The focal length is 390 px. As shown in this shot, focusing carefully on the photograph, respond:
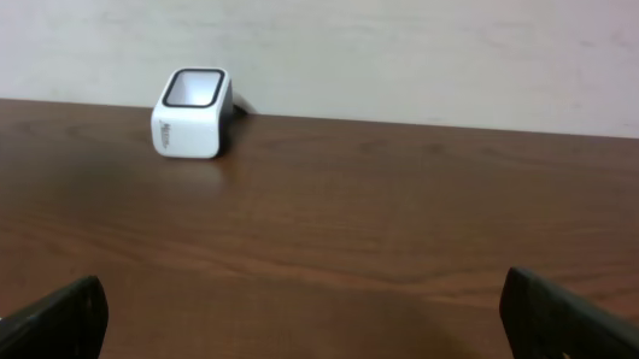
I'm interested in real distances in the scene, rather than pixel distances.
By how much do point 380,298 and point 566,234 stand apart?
19.7 centimetres

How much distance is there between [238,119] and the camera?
589 mm

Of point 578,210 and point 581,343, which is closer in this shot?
point 581,343

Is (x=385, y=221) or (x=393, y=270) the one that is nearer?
(x=393, y=270)

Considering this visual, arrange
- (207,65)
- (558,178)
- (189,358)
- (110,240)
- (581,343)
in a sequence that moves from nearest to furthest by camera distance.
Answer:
(581,343)
(189,358)
(110,240)
(558,178)
(207,65)

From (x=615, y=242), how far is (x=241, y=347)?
0.337 m

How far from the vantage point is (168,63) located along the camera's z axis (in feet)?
1.929

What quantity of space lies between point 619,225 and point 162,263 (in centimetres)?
42.3

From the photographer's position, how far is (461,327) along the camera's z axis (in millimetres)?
285

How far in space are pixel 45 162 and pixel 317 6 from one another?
0.407m

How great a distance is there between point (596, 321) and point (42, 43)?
0.769 meters

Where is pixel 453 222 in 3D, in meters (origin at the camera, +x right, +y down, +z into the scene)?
(0.129, 0.041, 0.387)

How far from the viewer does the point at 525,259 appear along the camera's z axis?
345mm

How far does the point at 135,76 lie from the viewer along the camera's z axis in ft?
1.989

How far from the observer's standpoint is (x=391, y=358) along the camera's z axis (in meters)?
0.264

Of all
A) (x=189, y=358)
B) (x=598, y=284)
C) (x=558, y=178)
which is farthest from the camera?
(x=558, y=178)

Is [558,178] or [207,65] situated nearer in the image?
[558,178]

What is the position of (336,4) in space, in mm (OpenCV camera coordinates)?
(23, -234, 513)

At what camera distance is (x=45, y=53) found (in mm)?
609

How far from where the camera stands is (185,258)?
337 millimetres

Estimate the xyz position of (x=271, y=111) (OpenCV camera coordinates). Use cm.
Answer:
(-7.5, -10.7, 60.5)

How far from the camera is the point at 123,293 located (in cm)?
30.3

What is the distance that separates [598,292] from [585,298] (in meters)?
0.016
